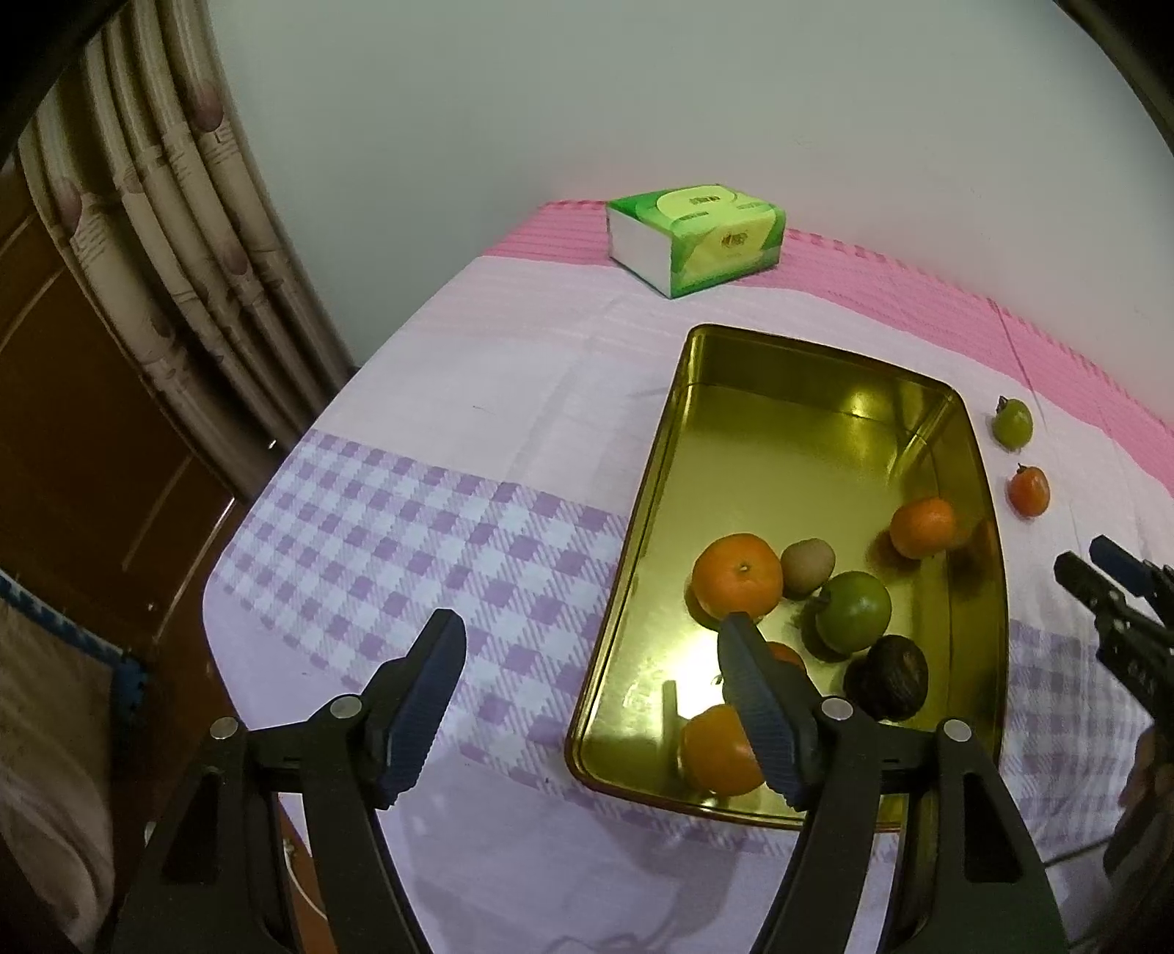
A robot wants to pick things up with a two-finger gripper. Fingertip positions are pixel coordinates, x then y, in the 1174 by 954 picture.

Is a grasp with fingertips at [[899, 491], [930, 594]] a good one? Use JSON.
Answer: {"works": true}

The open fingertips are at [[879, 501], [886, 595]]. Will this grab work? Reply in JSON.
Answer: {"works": false, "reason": "slips"}

